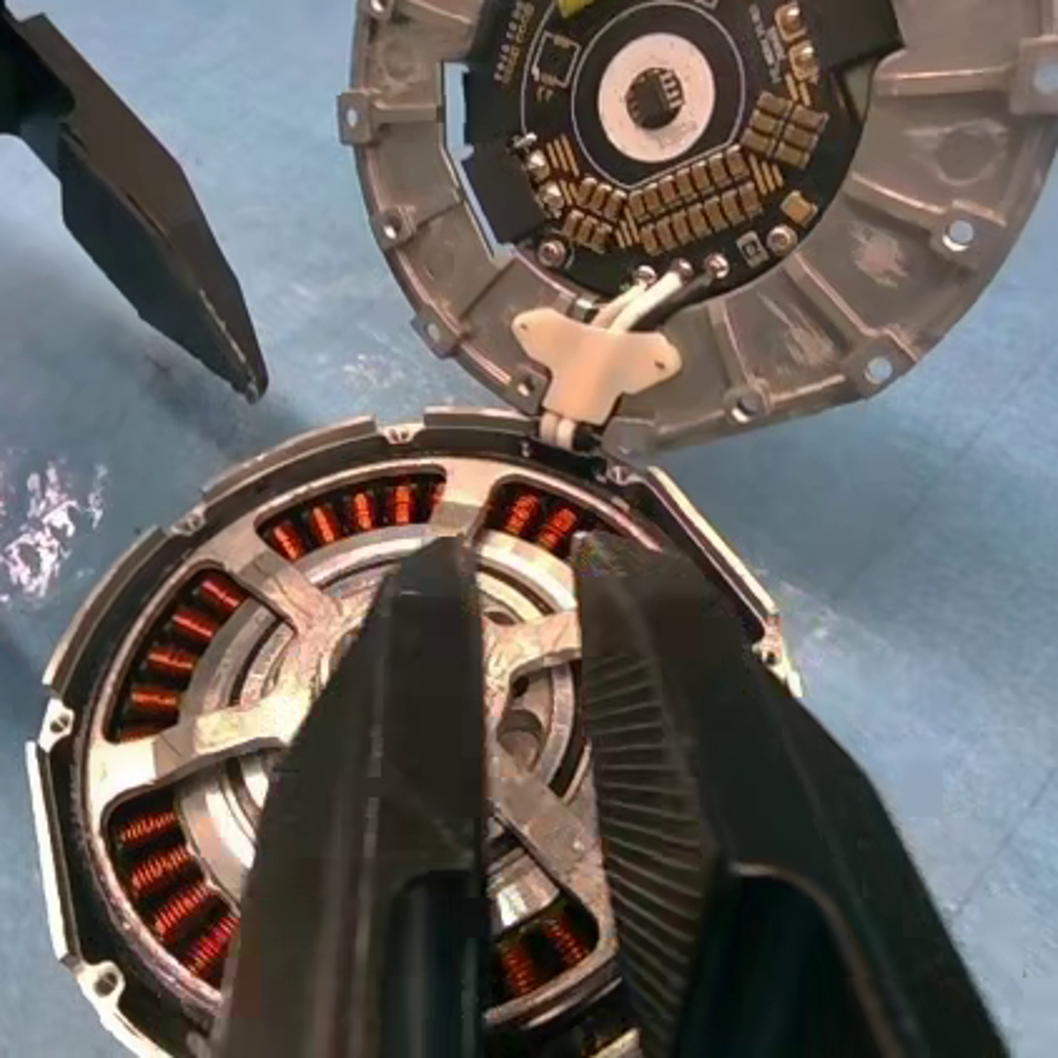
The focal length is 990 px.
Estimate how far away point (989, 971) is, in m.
0.12
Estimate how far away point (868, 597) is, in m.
0.16
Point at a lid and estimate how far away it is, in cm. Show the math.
Position in the image: (758, 104)
Edges: (357, 156), (1051, 156)
Apparent size = 1051 - 357 = 694 px
Actual size: about 9.1 cm
Distance from the camera = focal length * actual size / apparent size = 990 * 9.1 / 694 = 13.0 cm
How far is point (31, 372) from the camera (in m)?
0.24
